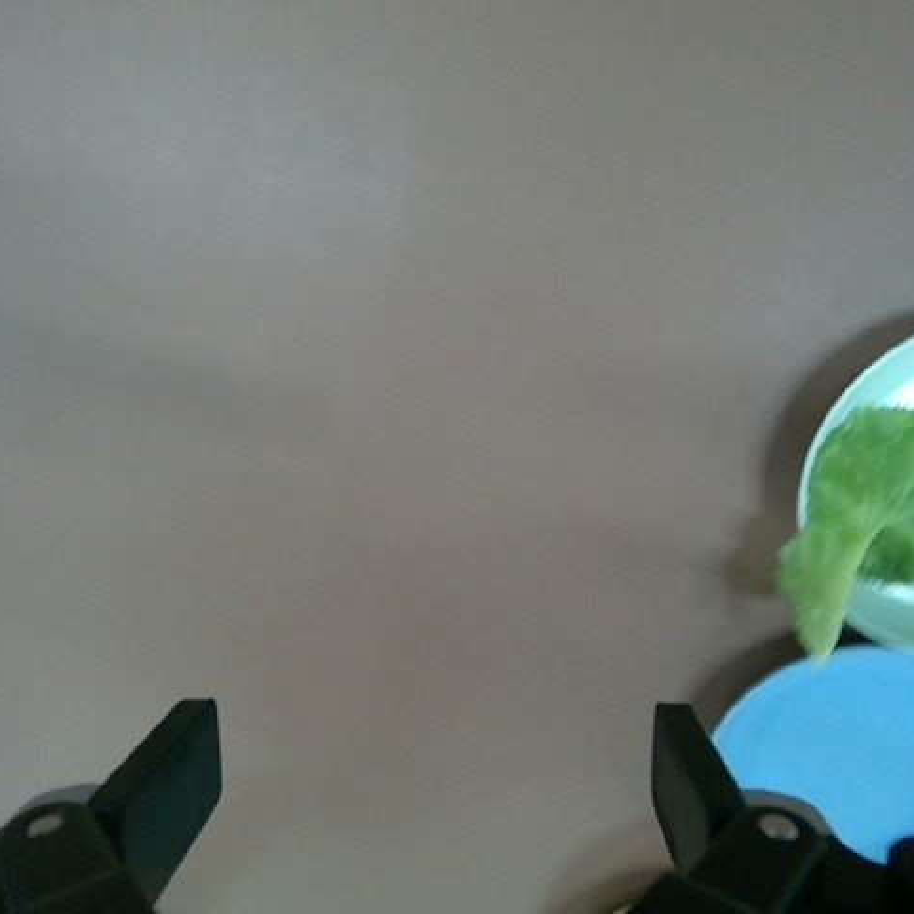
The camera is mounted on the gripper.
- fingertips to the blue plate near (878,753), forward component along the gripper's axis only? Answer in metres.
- That'd be 0.292 m.
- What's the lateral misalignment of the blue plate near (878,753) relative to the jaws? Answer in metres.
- I'd say 0.263 m right.
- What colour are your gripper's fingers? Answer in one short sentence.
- The gripper's fingers are black.
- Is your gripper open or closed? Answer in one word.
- Open
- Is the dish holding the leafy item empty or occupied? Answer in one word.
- Occupied
